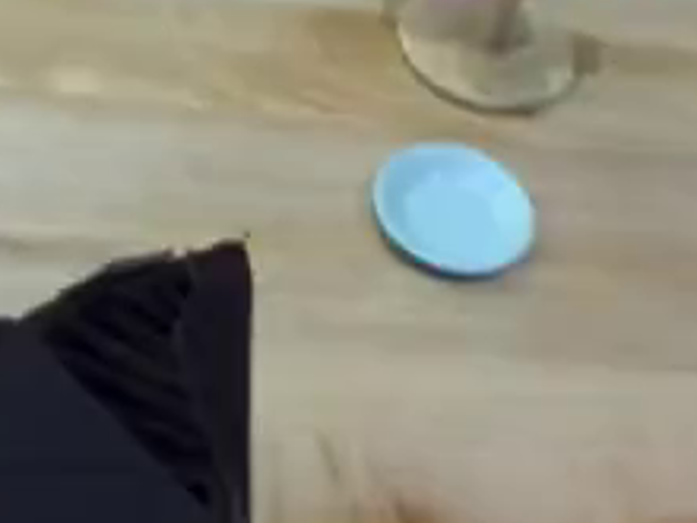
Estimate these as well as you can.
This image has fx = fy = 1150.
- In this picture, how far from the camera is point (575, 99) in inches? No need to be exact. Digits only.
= 25
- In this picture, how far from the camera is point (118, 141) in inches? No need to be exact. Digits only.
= 22
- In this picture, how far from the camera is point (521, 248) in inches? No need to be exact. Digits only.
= 22
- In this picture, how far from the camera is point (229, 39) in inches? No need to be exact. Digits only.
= 24
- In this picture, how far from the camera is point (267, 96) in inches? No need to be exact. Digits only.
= 23
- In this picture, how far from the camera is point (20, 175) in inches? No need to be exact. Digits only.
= 21
